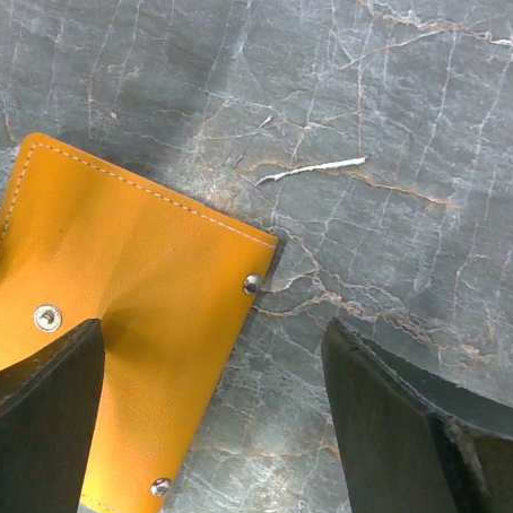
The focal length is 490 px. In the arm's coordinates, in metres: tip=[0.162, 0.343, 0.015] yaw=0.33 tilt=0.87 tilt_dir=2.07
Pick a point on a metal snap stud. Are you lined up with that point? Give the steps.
Metal snap stud: pixel (49, 316)
Going straight down, the gripper lands at: (214, 326)
Offset right in the image ~ -0.052 m
Offset up in the image ~ 0.004 m
Image right, in the arm's axes = (cos(yaw), sin(yaw)) = (cos(0.33), sin(0.33)) = (0.946, 0.324)
Image up, in the arm's axes = (-sin(yaw), cos(yaw)) = (-0.324, 0.946)
Move = offset right * image right + offset up * image up = -0.052 * (0.946, 0.324) + 0.004 * (-0.324, 0.946) = (-0.050, -0.013) m
Target = tip + move = (0.162, 0.343) + (-0.050, -0.013) = (0.112, 0.330) m
Length of the move = sqrt((-0.050)**2 + (-0.013)**2) = 0.052 m
Lined up (within 0.02 m)? 0.052 >= 0.02, so no
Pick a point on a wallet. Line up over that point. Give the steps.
Wallet: pixel (105, 249)
Going straight down, the gripper lands at: (214, 326)
Offset right in the image ~ -0.033 m
Offset up in the image ~ 0.025 m
Image right, in the arm's axes = (cos(yaw), sin(yaw)) = (cos(0.33), sin(0.33)) = (0.946, 0.324)
Image up, in the arm's axes = (-sin(yaw), cos(yaw)) = (-0.324, 0.946)
Move = offset right * image right + offset up * image up = -0.033 * (0.946, 0.324) + 0.025 * (-0.324, 0.946) = (-0.039, 0.013) m
Target = tip + move = (0.162, 0.343) + (-0.039, 0.013) = (0.123, 0.356) m
Length of the move = sqrt((-0.039)**2 + 0.013**2) = 0.041 m
Lined up already (within 0.02 m)? 0.041 >= 0.02, so no
